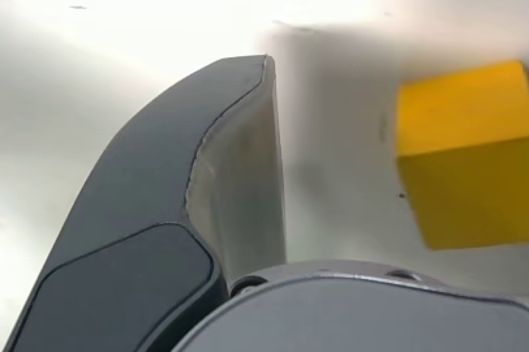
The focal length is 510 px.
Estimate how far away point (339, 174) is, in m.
0.207
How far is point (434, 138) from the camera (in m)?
0.143
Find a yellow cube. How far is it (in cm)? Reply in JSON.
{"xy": [480, 155], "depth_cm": 13.5}
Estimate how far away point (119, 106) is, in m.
0.216
